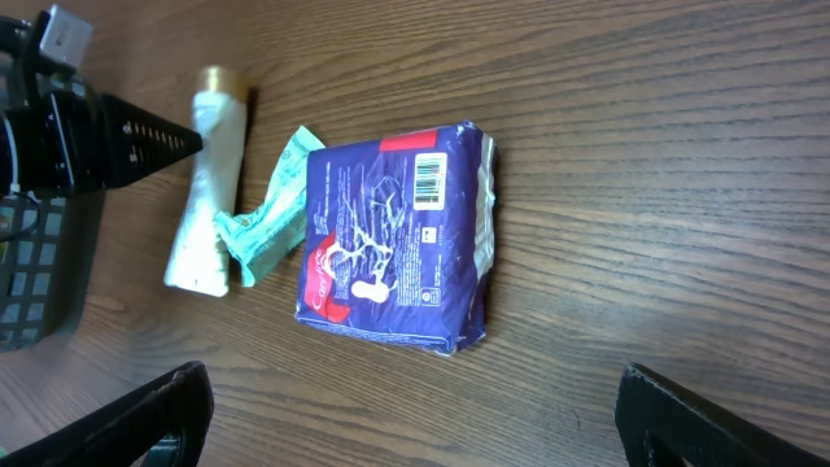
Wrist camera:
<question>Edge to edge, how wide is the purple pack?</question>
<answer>12.2 centimetres</answer>
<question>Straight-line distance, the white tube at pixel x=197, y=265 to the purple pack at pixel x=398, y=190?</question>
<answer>22.7 centimetres</answer>
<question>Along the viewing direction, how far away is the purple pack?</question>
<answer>24.8 centimetres</answer>
